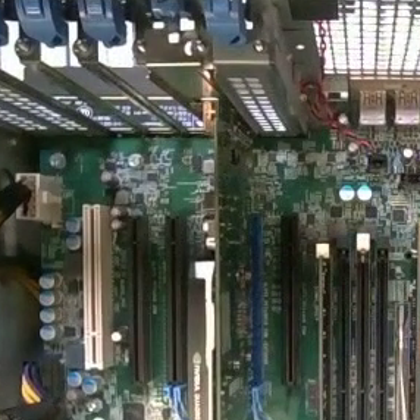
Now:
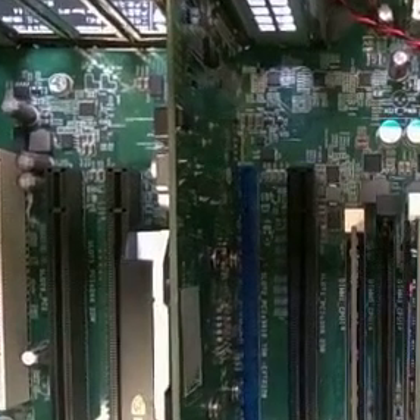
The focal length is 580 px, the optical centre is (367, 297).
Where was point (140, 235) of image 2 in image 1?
[197, 264]
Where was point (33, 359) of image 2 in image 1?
[118, 337]
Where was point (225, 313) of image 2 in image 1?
[243, 308]
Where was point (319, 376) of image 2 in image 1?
[301, 350]
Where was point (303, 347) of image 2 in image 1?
[291, 331]
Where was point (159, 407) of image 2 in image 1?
[208, 360]
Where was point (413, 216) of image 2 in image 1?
[359, 248]
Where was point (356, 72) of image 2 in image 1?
[325, 153]
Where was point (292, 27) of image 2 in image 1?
[284, 129]
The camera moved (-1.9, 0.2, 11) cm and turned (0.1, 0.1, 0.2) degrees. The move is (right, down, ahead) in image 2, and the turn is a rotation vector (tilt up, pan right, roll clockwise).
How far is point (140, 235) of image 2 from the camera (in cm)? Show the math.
Same point in image 1: (197, 264)
Lens distortion: small
With the camera's turn undone = (197, 264) rotated by (-0.1, -0.1, -0.2) degrees = (196, 266)
Parallax in x = 196 - 140 = 56 px
Pixels from centre = 196 - 367 = -171 px
Depth = (focal length * move right - pixels from centre * move ahead) / parallax = (580 * (-1.9) - (-171) * 11) / 56 = (-1102 - (-1881)) / 56 = 779 / 56 = 13.9 cm
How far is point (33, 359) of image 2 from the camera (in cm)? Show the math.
Same point in image 1: (118, 337)
Lens distortion: too large to triangulate
Depth ≈ 19.1 cm
